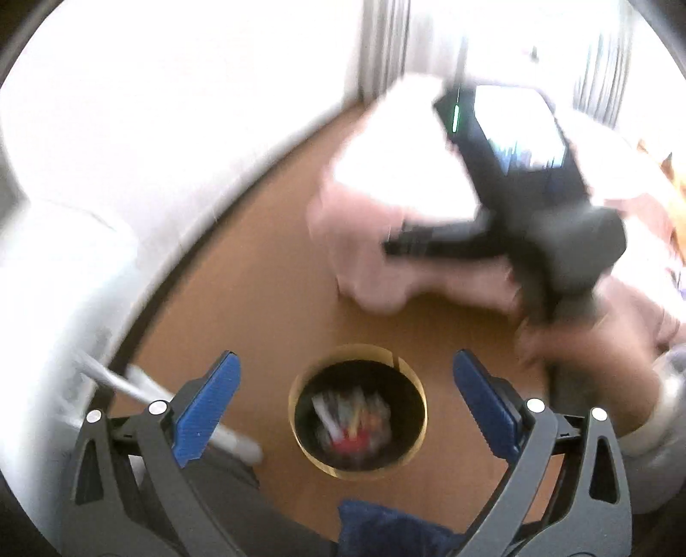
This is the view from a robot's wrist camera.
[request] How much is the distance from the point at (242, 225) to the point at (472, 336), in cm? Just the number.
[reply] 112.4
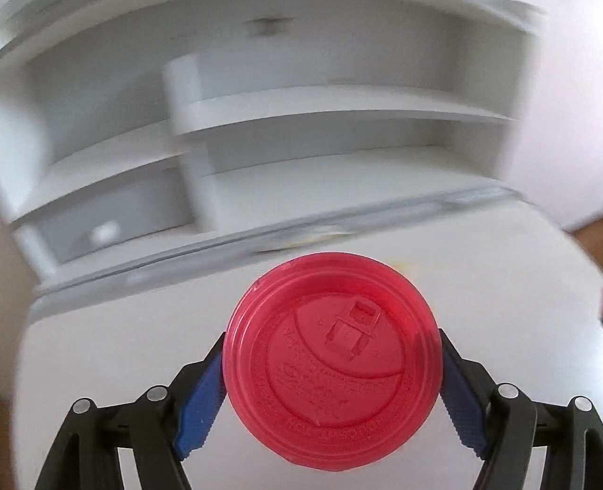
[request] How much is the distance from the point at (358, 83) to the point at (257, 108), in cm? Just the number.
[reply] 20.7
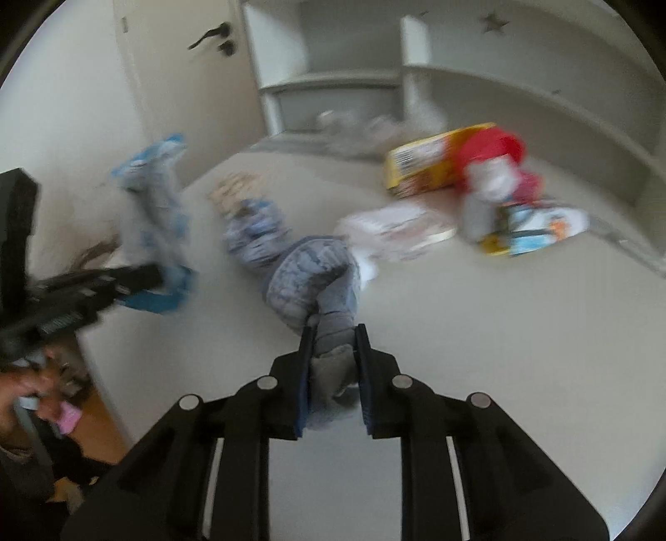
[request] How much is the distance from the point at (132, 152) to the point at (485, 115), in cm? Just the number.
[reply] 149.3
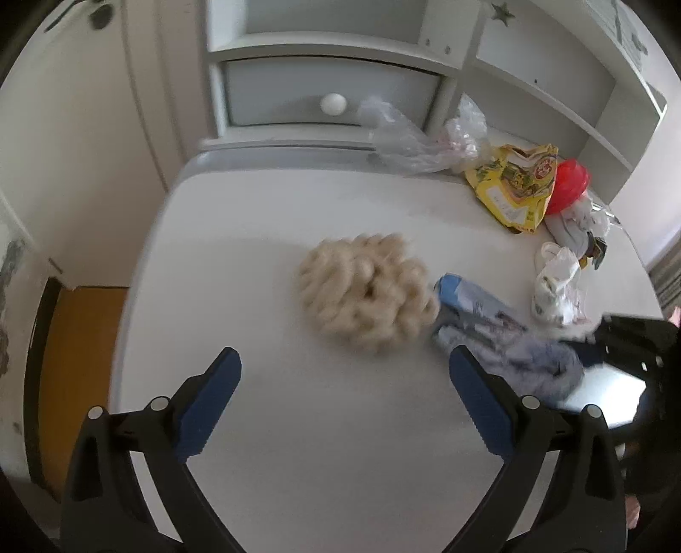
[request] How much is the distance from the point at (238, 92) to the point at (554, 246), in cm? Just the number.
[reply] 35.4
